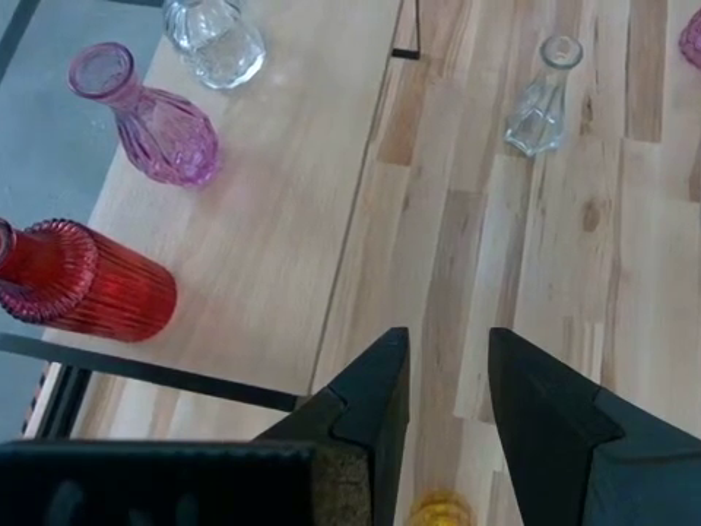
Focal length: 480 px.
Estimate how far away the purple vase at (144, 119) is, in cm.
29.1
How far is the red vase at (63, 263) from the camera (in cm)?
25.8
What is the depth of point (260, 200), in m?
0.356
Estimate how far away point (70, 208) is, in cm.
143.7
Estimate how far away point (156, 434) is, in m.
0.454
